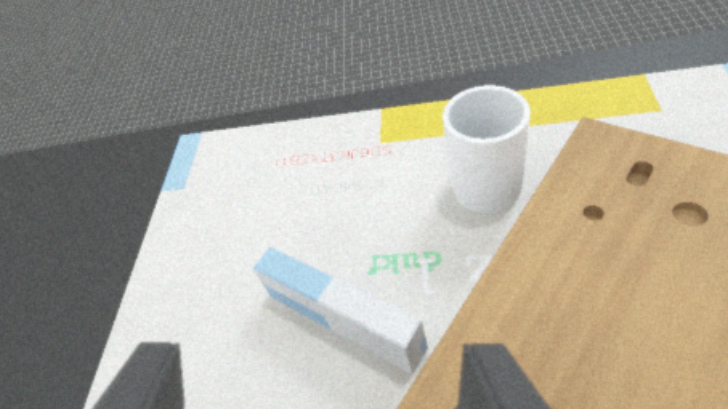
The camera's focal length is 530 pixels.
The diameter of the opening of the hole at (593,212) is 0.7 cm.
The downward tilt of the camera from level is 50°.
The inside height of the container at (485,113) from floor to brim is 4.0 cm.
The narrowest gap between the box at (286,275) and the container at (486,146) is 6.5 cm.
